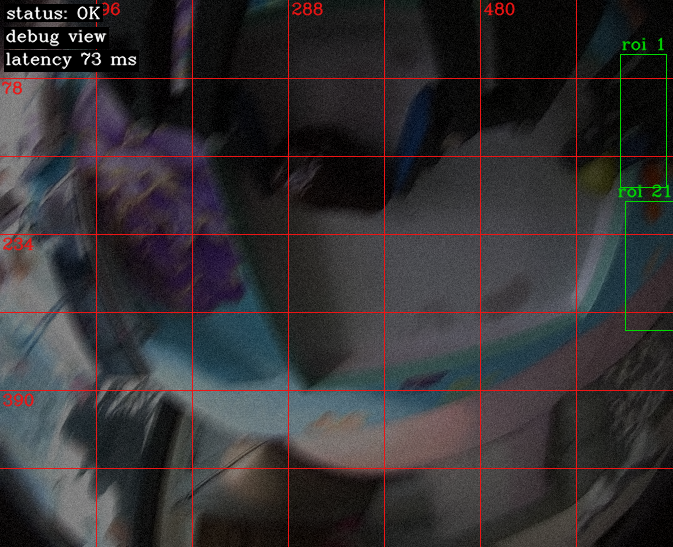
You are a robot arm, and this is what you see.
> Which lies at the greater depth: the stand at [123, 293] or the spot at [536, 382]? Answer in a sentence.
Between the stand at [123, 293] and the spot at [536, 382], the one lying at greater depth is the spot at [536, 382].
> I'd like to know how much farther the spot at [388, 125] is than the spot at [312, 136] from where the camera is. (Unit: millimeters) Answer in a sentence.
The distance from the camera to the spot at [388, 125] exceeds that to the spot at [312, 136] by 24 millimetres.
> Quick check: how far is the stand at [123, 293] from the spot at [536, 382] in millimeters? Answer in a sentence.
The spot at [536, 382] lies at a distance from the stand at [123, 293] of about 567 millimetres.
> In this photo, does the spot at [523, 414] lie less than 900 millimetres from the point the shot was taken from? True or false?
True.
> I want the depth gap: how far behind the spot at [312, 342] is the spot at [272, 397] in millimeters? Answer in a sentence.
Along the optical axis, the spot at [272, 397] is offset behind the spot at [312, 342] by 48 millimetres.
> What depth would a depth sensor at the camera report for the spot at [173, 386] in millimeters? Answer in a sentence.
The camera sees the spot at [173, 386] at a depth of 239 millimetres.
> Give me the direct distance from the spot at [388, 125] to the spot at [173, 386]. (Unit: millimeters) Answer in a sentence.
A straight line from the spot at [388, 125] to the spot at [173, 386] would be 342 millimetres long.
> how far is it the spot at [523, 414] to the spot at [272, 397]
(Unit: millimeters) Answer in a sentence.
The distance separating the spot at [523, 414] and the spot at [272, 397] is roughly 516 millimetres.
